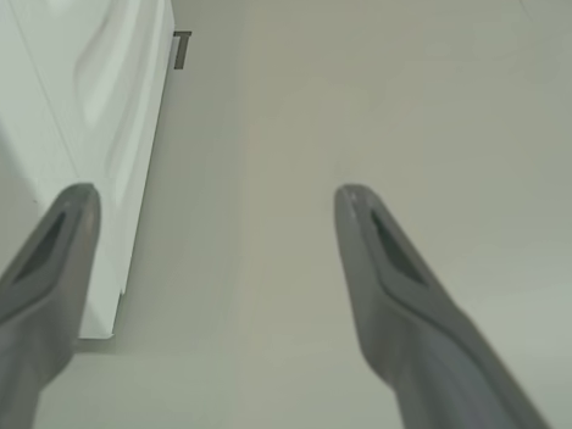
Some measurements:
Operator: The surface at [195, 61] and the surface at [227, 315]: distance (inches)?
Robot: 16.1 inches.
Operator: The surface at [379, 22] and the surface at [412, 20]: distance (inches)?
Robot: 1.7 inches.
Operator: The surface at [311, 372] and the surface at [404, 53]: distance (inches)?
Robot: 18.6 inches.
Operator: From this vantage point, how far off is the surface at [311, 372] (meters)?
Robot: 0.499 meters.
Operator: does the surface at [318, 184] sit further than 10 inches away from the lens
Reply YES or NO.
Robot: YES.
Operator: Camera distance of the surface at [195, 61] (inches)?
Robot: 31.7 inches.
